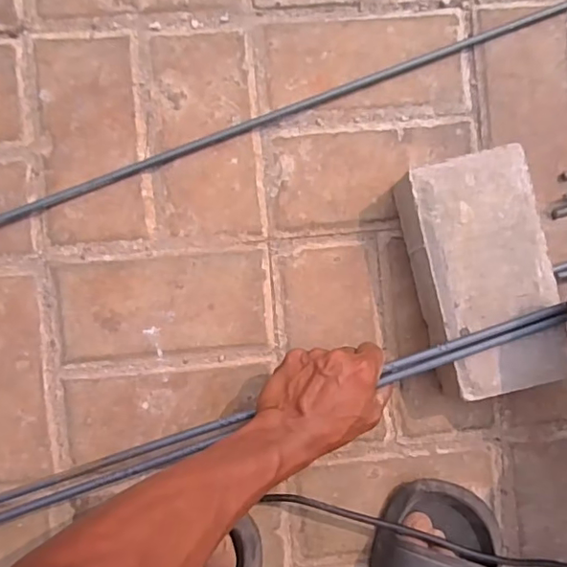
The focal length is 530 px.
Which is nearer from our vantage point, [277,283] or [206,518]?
[206,518]

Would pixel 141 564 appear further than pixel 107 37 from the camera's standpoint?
No

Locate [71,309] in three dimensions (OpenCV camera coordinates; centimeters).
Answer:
(-19.7, 2.6, 50.2)

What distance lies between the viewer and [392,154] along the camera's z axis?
524 millimetres

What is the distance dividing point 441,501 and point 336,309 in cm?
20.3

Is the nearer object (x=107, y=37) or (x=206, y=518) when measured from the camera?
(x=206, y=518)

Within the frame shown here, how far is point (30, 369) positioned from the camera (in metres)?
0.499

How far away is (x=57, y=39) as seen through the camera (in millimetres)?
526

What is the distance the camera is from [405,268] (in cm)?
51.7

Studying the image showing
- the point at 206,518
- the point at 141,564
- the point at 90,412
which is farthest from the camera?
the point at 90,412

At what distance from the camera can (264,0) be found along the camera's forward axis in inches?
21.05

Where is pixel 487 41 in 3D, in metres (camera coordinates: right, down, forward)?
(0.199, -0.234, 0.539)

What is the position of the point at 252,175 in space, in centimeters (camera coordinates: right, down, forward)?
(-2.9, -10.1, 51.9)

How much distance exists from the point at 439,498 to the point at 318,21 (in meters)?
0.467

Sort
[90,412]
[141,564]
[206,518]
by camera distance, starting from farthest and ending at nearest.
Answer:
1. [90,412]
2. [206,518]
3. [141,564]

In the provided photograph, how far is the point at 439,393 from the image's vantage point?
50.3cm

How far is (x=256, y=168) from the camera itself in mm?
520

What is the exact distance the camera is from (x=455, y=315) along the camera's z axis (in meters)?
0.454

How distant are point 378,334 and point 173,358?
0.197 m

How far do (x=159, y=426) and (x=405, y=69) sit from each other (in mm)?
416

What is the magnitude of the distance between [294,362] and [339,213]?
0.161 meters

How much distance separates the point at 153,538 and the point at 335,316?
28.9 cm

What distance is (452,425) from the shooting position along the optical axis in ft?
1.653
